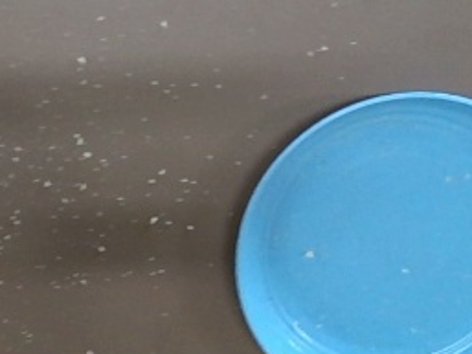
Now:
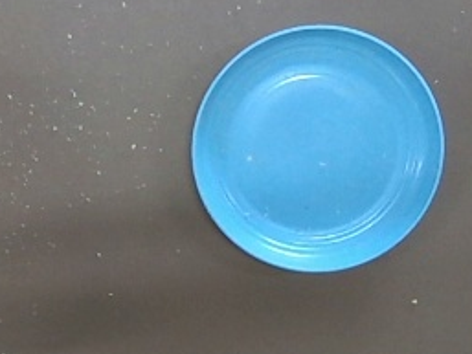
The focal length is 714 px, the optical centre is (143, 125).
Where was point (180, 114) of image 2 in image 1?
[223, 183]
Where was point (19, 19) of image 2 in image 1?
[11, 26]
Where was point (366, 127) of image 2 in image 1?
[471, 229]
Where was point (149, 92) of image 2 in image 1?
[184, 149]
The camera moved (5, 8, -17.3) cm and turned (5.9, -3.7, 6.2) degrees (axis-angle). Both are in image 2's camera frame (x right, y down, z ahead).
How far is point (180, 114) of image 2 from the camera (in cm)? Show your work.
Same point in image 1: (223, 183)
Lens distortion: small
With the camera's turn undone = (223, 183) rotated by (-5.9, 3.7, -6.2) degrees = (281, 247)
Disparity in y = 247 - 114 = 133 px
Pixels from centre = 247 - 125 = 122 px
Depth = (focal length · move down - pixels from centre · move ahead) / disparity = (714 · 8 - 122 · (-17.3)) / 133 = (5712 - (-2110.6)) / 133 = 7822.6 / 133 = 58.8 cm
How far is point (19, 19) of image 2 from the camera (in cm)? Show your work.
Same point in image 1: (11, 26)
Lens distortion: small
With the camera's turn undone = (11, 26) rotated by (-5.9, 3.7, -6.2) degrees = (53, 113)
Disparity in y = 113 - 19 = 94 px
Pixels from centre = 113 - 125 = -12 px
Depth = (focal length · move down - pixels from centre · move ahead) / disparity = (714 · 8 - (-12) · (-17.3)) / 94 = (5712 - 207.6) / 94 = 5504.4 / 94 = 58.6 cm
